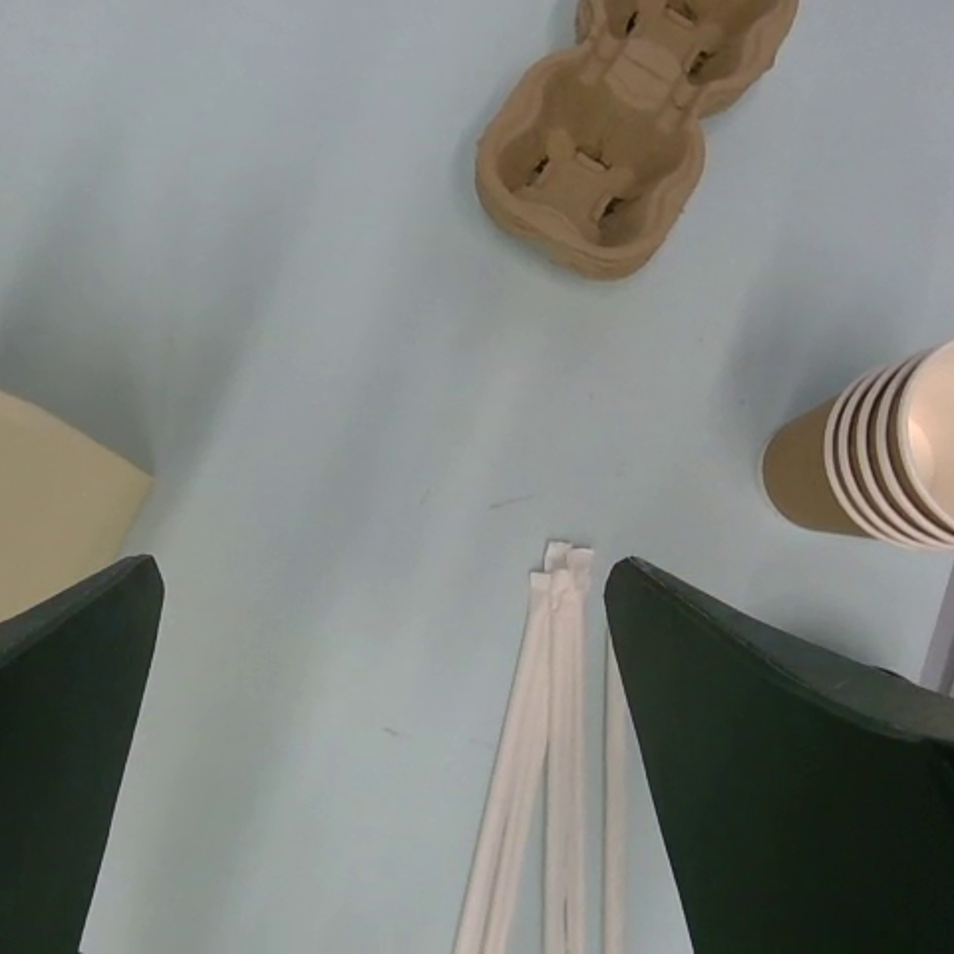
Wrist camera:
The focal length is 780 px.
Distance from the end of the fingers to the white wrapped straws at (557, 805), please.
Roughly 12.5 in.

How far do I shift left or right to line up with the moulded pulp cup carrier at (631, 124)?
5.1 in to the right.

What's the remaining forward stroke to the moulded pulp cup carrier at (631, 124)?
Roughly 12.8 in.

